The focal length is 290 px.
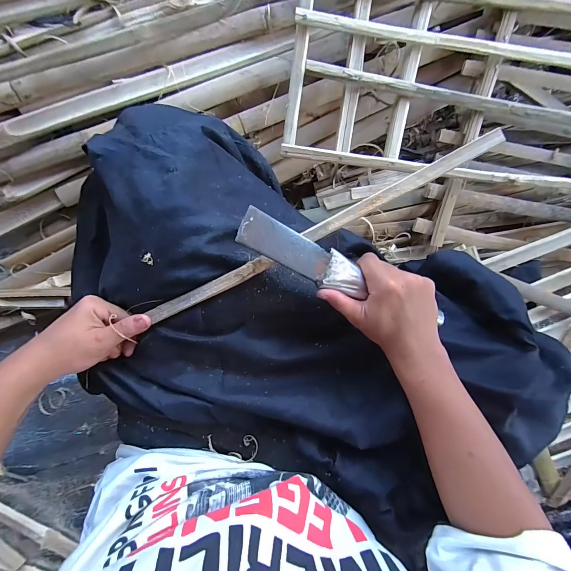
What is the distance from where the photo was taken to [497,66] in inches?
15.22

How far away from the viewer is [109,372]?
0.32 m

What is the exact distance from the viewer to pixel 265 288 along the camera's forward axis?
1.036 ft

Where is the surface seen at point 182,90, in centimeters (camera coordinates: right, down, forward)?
(-13.8, -25.9, 39.2)

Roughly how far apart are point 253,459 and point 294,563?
0.390 feet

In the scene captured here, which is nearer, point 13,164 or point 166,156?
point 166,156

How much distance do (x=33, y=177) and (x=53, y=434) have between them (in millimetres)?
434

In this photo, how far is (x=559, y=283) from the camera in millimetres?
465

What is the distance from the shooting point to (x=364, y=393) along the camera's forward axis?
344 mm

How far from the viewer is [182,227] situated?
11.31 inches

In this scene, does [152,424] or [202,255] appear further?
[152,424]

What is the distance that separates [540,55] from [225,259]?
0.48 metres

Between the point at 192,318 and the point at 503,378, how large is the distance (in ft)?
1.14

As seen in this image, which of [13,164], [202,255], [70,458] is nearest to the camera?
[202,255]

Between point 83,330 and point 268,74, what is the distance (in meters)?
0.39

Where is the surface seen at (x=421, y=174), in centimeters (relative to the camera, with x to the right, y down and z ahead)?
(12.6, -10.3, 27.2)

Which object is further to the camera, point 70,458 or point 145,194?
point 70,458

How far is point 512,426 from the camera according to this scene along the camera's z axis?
0.32 meters

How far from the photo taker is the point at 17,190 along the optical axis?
43.9 centimetres

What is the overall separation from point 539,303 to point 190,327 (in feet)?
1.73

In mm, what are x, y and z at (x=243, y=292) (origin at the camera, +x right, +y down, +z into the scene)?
(-45, 7, 313)

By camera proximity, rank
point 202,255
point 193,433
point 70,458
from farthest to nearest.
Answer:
1. point 70,458
2. point 193,433
3. point 202,255

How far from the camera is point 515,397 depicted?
314mm
